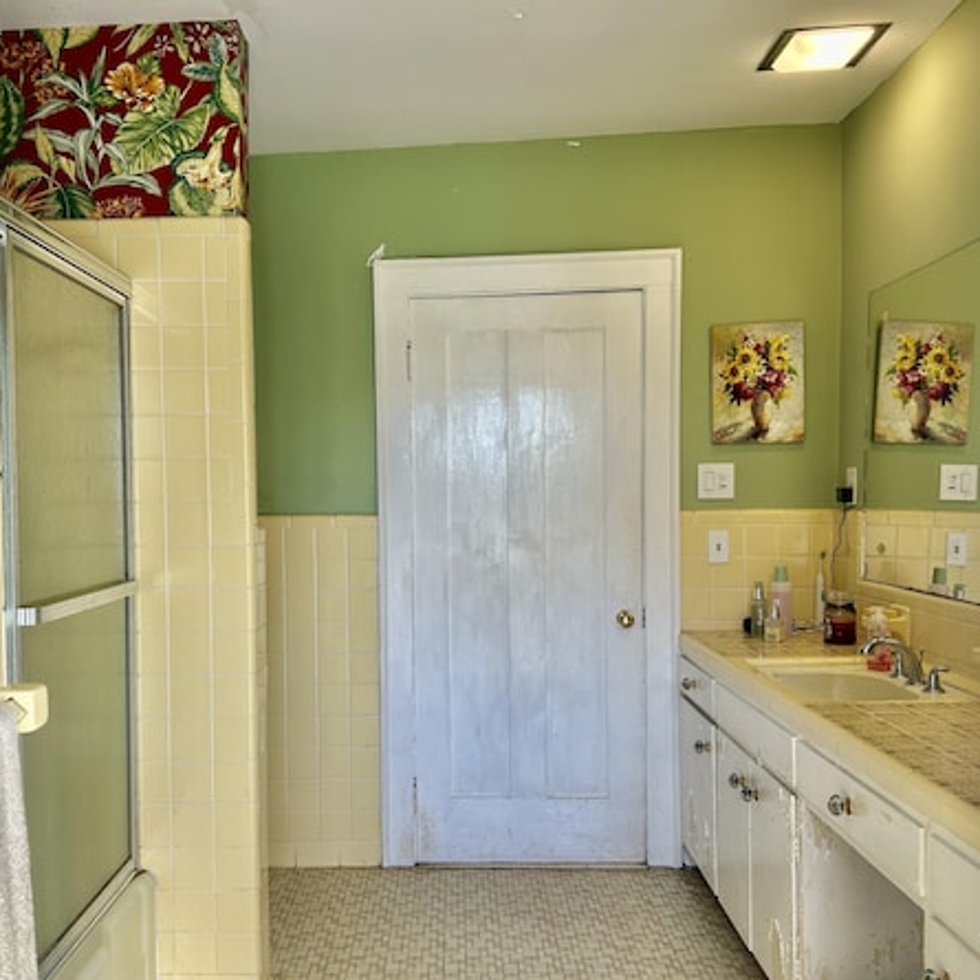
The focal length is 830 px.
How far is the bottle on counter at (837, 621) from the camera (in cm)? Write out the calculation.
Endpoints: (839, 591), (838, 645)
Real size ~ 16.8 cm
Size in the image = sqrt((839 - 838)**2 + (645 - 591)**2) = 54 px
Distance = focal length * real size / size in the image = 830 * 16.8 / 54 = 258.2 cm
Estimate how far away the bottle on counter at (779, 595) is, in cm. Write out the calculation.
Endpoints: (779, 564), (782, 634)
Real size ~ 23.6 cm
Size in the image = sqrt((782 - 779)**2 + (634 - 564)**2) = 70 px
Distance = focal length * real size / size in the image = 830 * 23.6 / 70 = 279.8 cm
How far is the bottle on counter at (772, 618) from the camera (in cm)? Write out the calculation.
Endpoints: (774, 599), (774, 643)
Real size ~ 14.3 cm
Size in the image = 643 - 599 = 44 px
Distance = focal length * real size / size in the image = 830 * 14.3 / 44 = 269.8 cm
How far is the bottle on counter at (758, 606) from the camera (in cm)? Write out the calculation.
Endpoints: (758, 580), (758, 638)
Real size ~ 19.1 cm
Size in the image = 638 - 580 = 58 px
Distance = focal length * real size / size in the image = 830 * 19.1 / 58 = 273.3 cm
